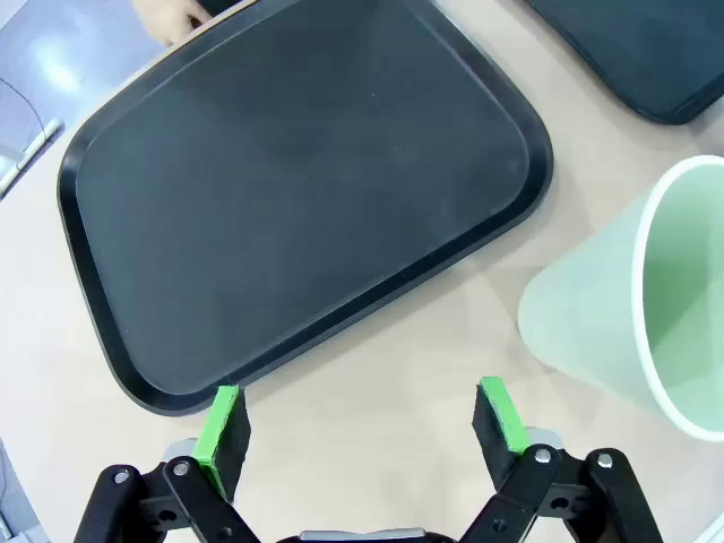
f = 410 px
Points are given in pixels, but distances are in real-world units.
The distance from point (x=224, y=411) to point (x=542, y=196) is 21.6 centimeters.
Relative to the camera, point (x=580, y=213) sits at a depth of 24.5 centimeters.
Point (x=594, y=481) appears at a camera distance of 7.9 centimeters.
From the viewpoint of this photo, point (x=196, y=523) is 7.2 centimeters away.
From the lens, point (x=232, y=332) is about 25.5 centimeters away.
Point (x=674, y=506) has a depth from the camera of 20.8 centimeters.
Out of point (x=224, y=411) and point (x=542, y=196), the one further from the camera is point (x=542, y=196).
